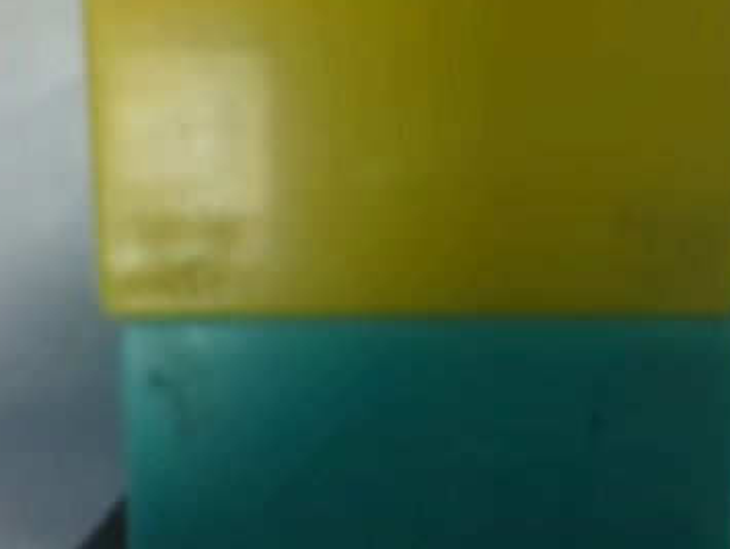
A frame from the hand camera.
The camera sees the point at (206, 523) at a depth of 0.09m.
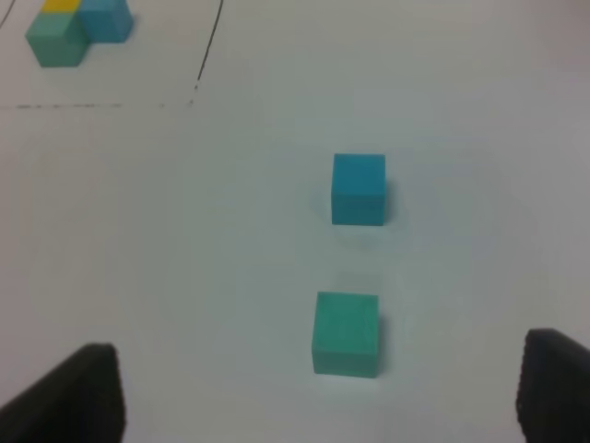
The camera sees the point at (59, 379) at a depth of 0.10m.
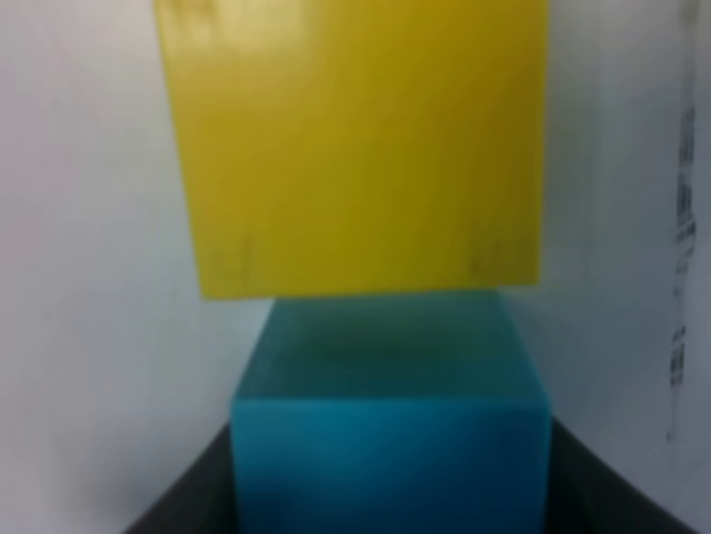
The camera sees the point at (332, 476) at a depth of 0.09m.
